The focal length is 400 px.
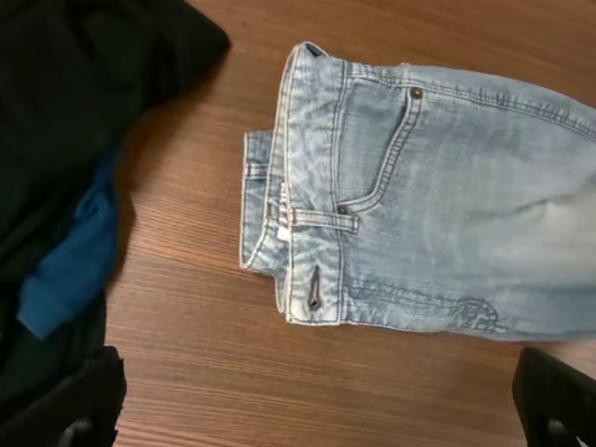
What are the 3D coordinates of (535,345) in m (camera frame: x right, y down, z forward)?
(0.211, 0.109, 0.342)

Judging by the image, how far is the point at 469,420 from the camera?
32.2 centimetres

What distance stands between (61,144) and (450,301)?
30.8 centimetres

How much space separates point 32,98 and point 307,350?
0.850 feet

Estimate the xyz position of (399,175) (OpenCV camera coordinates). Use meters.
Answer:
(0.079, -0.037, 0.310)

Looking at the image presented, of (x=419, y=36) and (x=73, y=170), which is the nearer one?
(x=73, y=170)

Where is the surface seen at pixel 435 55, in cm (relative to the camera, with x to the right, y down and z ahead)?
(13.6, -16.6, 39.0)

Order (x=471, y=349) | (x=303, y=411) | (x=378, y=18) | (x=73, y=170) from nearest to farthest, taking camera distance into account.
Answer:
(x=73, y=170) → (x=303, y=411) → (x=471, y=349) → (x=378, y=18)

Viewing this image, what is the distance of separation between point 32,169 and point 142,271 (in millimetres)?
102

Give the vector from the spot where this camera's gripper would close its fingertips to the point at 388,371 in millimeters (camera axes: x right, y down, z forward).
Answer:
(69, 87, 228)

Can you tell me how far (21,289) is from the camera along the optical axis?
277mm

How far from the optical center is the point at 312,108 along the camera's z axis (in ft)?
0.94

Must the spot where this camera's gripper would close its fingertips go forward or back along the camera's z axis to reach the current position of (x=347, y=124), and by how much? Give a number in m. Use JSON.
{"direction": "forward", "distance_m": 0.199}

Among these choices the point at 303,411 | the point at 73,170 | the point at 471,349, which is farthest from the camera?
the point at 471,349

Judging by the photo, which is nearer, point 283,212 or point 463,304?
point 283,212

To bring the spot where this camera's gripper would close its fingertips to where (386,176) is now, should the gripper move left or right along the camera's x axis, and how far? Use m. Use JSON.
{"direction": "right", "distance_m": 0.064}

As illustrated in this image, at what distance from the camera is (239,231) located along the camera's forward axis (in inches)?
13.11

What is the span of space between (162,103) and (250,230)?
0.13 meters

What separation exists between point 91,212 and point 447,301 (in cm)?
28.0

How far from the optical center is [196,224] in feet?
1.08

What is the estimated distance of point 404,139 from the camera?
1.001 ft

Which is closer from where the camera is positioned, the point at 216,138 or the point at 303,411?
the point at 303,411

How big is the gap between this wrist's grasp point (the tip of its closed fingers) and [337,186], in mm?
213

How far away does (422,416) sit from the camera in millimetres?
319

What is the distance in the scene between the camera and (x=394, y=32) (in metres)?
0.39

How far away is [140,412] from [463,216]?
0.952 feet

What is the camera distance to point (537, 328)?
1.105ft
